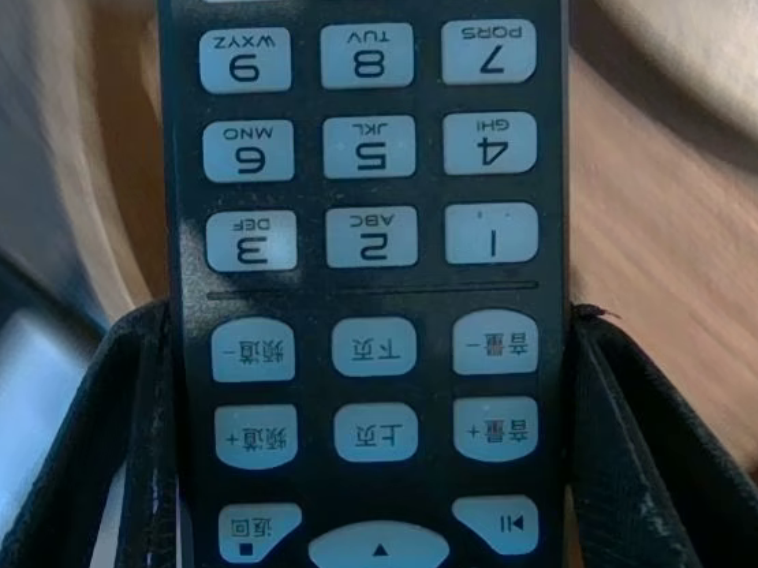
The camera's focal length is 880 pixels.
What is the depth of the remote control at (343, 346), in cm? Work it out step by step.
True span: about 4.4 cm
Opposite edges: (181, 348), (562, 345)
Apparent span = sqrt((562 - 181)^2 + (348 - 345)^2) = 381 px
Distance from the camera = focal length * true span / apparent span = 880 * 4.4 / 381 = 10.2 cm
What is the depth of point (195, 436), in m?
0.103
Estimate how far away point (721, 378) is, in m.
0.321
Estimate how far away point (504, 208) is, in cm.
9.9
